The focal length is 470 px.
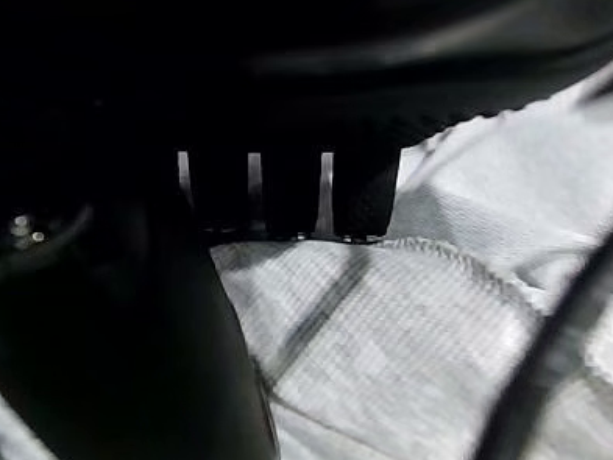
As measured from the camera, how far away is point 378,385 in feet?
0.425

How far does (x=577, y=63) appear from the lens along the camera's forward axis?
69mm

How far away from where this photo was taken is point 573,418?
14.0 cm

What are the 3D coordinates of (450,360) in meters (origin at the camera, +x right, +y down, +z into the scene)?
(0.037, 0.035, 0.130)

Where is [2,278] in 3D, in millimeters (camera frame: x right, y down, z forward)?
(-42, 7, 59)

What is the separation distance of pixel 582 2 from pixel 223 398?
81 millimetres

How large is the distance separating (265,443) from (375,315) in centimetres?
4.6

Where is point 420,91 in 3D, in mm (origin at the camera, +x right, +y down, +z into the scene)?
(15, -18, 67)

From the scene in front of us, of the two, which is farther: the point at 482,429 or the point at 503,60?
the point at 482,429

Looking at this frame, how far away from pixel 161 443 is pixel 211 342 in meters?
0.022

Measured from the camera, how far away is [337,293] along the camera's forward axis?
0.432ft

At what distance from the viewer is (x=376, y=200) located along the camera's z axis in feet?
0.407

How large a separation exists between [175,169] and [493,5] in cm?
4.8

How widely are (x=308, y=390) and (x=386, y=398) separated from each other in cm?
2.1

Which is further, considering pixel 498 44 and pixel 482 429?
pixel 482 429

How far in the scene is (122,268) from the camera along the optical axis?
0.217 ft

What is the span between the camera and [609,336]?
16.7 cm

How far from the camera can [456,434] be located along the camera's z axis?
12.7 centimetres

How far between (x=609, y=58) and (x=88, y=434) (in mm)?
98

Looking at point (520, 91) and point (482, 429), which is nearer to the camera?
point (520, 91)

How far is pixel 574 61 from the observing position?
0.068m
